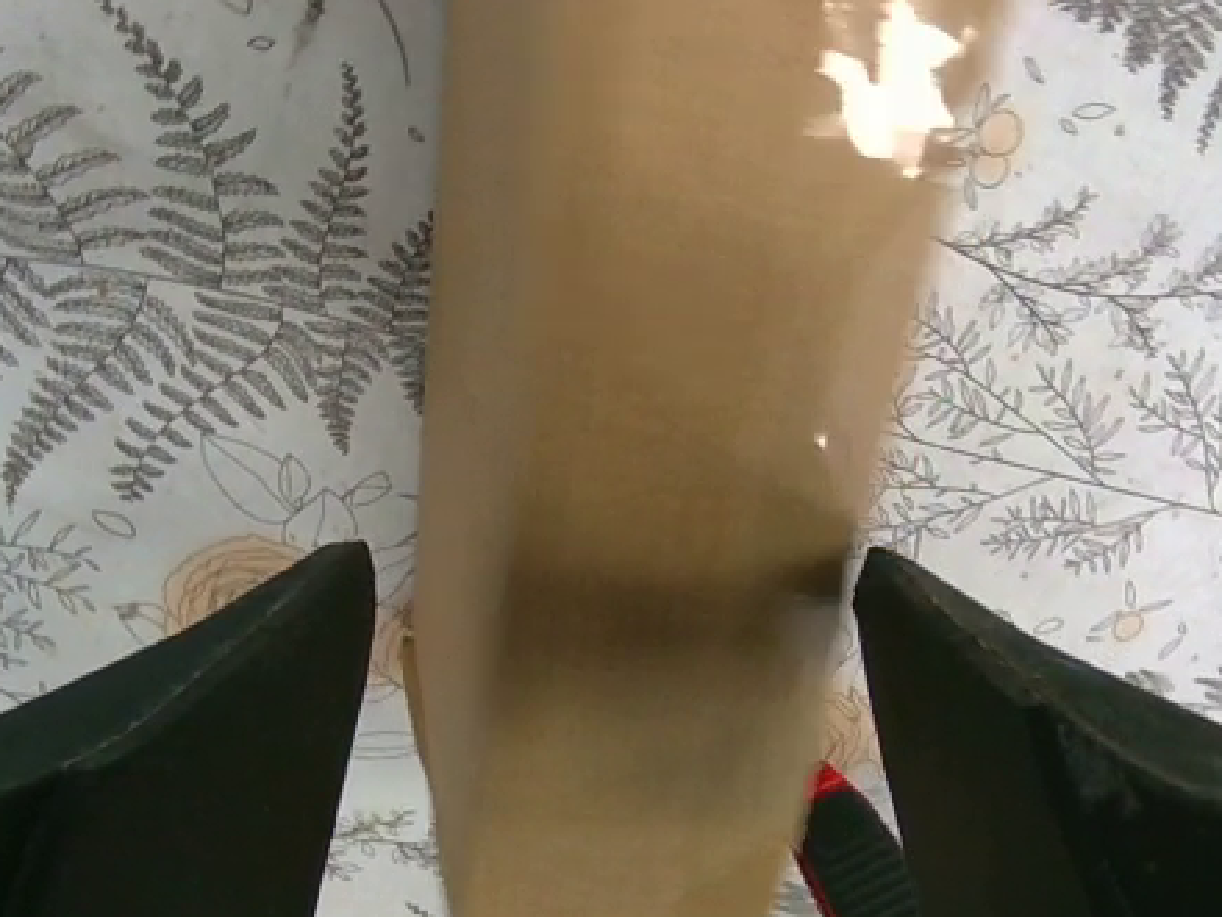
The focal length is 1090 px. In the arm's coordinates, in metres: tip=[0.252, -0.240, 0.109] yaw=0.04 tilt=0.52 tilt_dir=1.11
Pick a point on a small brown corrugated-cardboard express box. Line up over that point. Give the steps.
Small brown corrugated-cardboard express box: pixel (687, 215)
Where the gripper would land: (615, 578)
Error right in the image ~ 0.007 m
Error up in the image ~ 0.051 m
Image right, in the arm's axes = (cos(yaw), sin(yaw)) = (cos(0.04), sin(0.04)) = (0.999, 0.040)
Image up, in the arm's axes = (-sin(yaw), cos(yaw)) = (-0.040, 0.999)
Move = error right * image right + error up * image up = 0.007 * (0.999, 0.040) + 0.051 * (-0.040, 0.999) = (0.005, 0.051) m
Target = tip + move = (0.252, -0.240) + (0.005, 0.051) = (0.257, -0.189) m
Distance to move = sqrt(0.005**2 + 0.051**2) = 0.051 m
Lined up before moving (within 0.02 m)? 0.051 >= 0.02, so no
